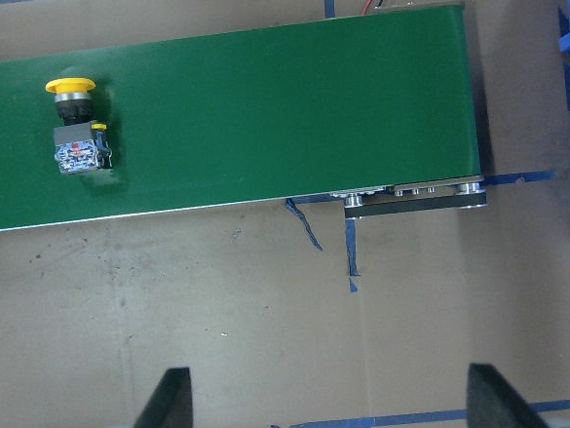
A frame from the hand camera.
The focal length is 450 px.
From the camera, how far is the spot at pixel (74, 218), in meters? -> ~0.410 metres.
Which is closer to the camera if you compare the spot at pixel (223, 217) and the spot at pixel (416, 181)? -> The spot at pixel (416, 181).
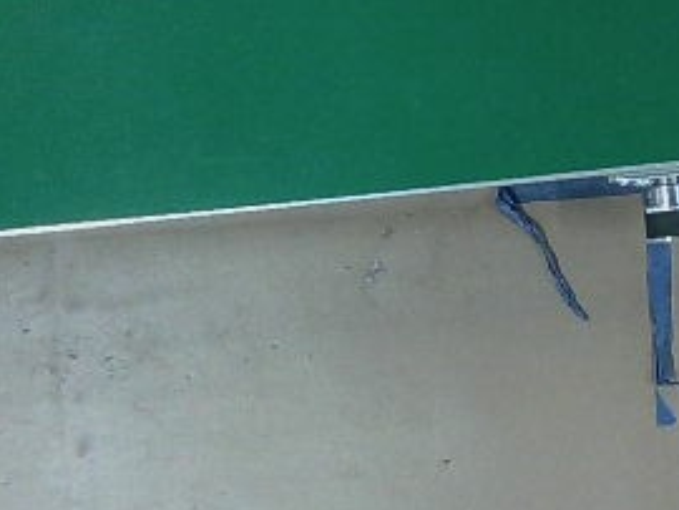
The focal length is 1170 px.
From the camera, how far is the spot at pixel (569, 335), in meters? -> ~0.478 metres.
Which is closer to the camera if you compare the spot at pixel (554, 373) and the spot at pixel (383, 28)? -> The spot at pixel (383, 28).
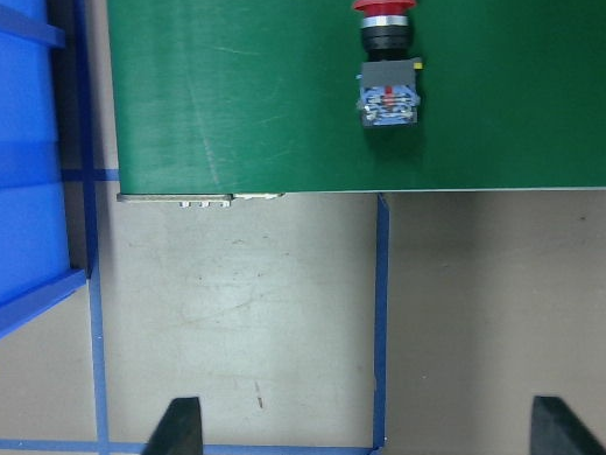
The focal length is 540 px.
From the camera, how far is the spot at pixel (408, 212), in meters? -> ~0.433 metres.
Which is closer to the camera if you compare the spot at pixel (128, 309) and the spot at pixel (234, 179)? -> The spot at pixel (234, 179).
